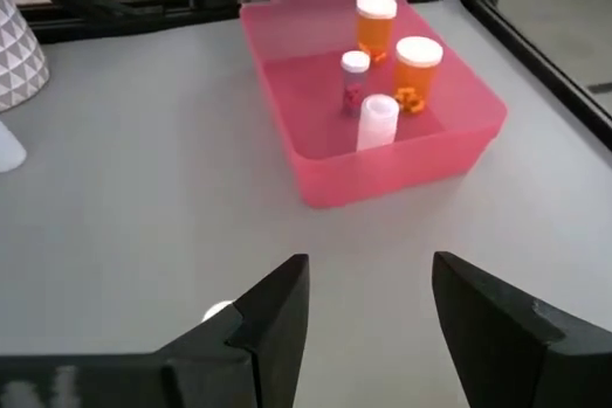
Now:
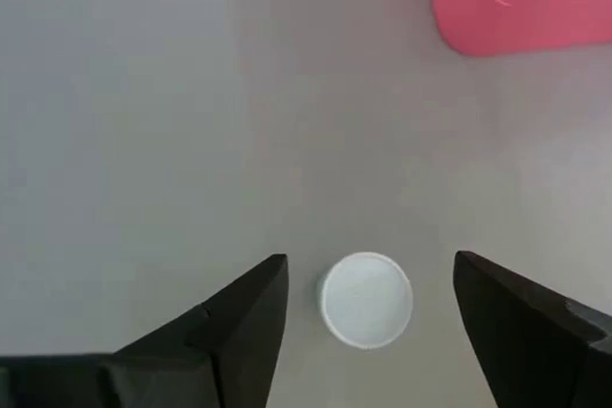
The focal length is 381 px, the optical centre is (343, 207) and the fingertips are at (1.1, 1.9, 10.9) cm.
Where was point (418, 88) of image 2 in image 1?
[295, 231]
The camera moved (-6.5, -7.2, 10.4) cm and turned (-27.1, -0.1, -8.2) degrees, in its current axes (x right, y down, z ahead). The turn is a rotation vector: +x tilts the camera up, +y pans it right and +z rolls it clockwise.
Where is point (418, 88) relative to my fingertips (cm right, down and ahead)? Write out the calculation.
In image 1: (295, 231)
Lens distortion: small
With the camera's turn undone = (295, 231) rotated by (27.1, 0.1, 8.2) degrees = (302, 34)
Disparity in x = 302 − 418 = -116 px
Pixels from centre = 302 − 343 = -41 px
Depth = (focal length × move right − pixels from centre × move ahead) ÷ disparity = (381 × (-6.5) − (-41) × 10.4) ÷ (-116) = (-2476.5 − (-426.4)) ÷ (-116) = -2050.1 ÷ (-116) = 17.7 cm
Right of the camera = (x − centre x) × depth ÷ focal length = (418 − 343) × 17.7 ÷ 381 = 3.5 cm
Down from the camera = (y − centre y) × depth ÷ focal length = (88 − 207) × 17.7 ÷ 381 = -5.5 cm
Offset = (right, down, depth) − fingertips = (3.5, -5.5, 17.7) − (1.1, 1.9, 10.9) = (2.4, -7.4, 6.8) cm
If I closed now, would that point be between the fingertips? no
